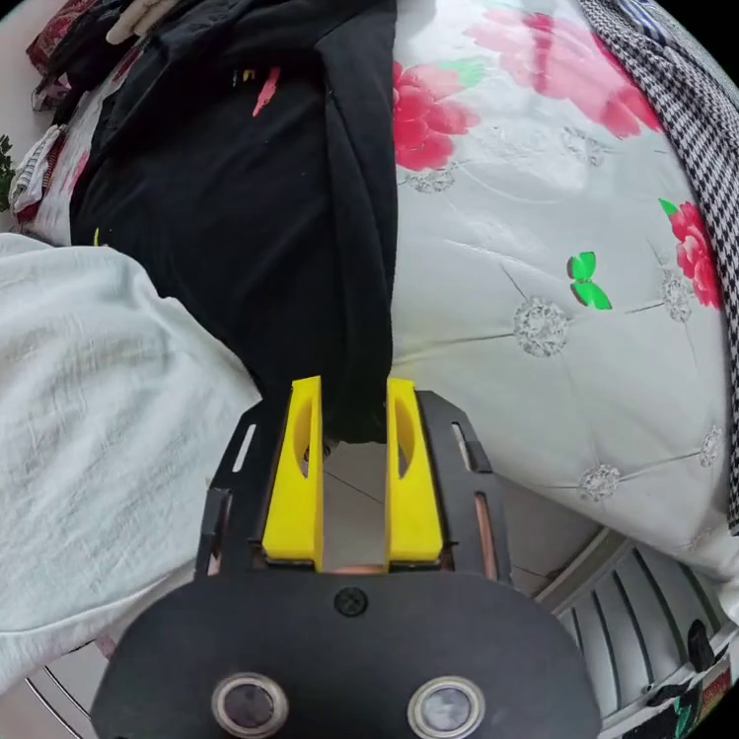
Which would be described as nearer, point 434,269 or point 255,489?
point 255,489

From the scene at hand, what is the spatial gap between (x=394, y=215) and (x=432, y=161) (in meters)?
0.057

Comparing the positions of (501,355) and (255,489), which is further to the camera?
(501,355)

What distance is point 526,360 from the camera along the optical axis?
17.5 centimetres

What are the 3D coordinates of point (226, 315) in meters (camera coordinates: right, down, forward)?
(-0.123, -0.049, 0.218)

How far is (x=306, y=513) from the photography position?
63 mm

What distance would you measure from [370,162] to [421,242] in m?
0.077

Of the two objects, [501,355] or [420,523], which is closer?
[420,523]

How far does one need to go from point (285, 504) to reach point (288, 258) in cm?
18.8

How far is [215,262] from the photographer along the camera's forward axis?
0.698 feet

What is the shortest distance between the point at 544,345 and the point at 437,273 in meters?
0.087

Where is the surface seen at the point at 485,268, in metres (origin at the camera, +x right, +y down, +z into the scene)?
(0.080, -0.068, 0.176)

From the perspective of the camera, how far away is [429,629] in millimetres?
37

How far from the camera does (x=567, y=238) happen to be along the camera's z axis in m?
0.160

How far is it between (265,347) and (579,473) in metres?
0.277

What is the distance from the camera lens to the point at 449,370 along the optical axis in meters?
0.193

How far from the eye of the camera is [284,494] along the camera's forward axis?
0.067 m

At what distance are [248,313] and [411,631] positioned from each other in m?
0.231

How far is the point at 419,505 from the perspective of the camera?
6.7cm

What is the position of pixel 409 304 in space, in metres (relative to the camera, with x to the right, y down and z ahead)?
(0.029, -0.045, 0.192)

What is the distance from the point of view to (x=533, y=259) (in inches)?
6.60
